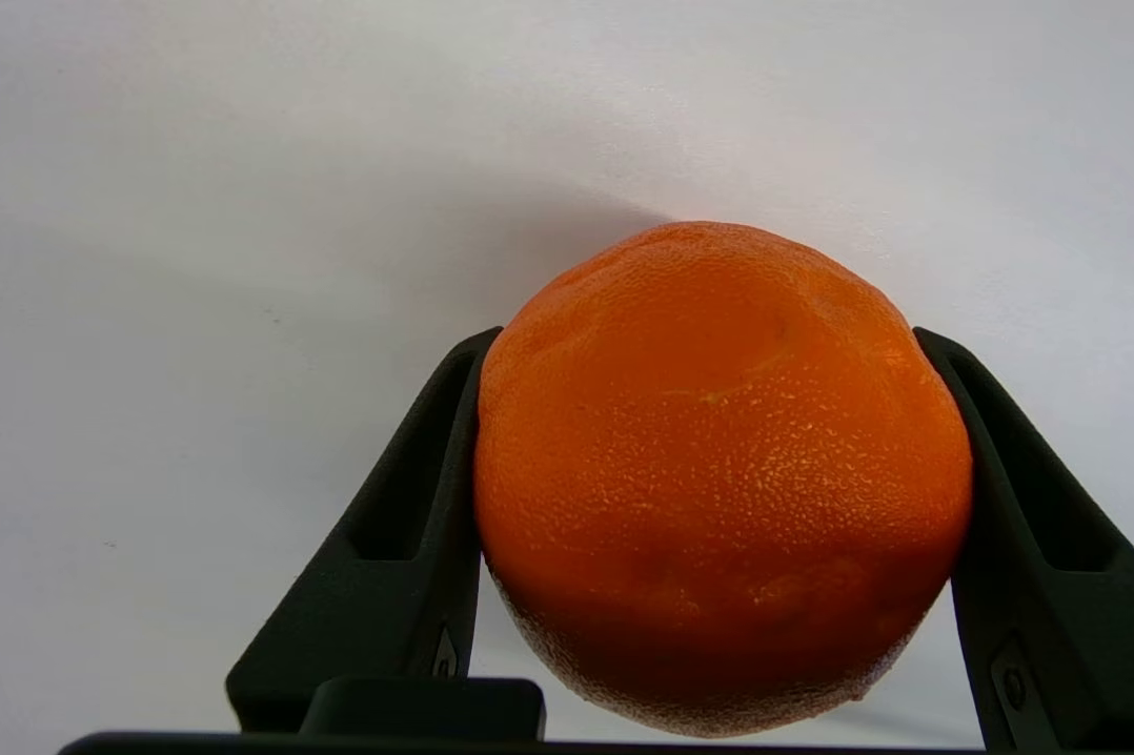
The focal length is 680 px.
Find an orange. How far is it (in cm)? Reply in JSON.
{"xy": [725, 448], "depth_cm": 7.5}
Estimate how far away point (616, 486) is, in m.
0.08
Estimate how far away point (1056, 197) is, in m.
0.17
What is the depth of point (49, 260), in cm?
14.4
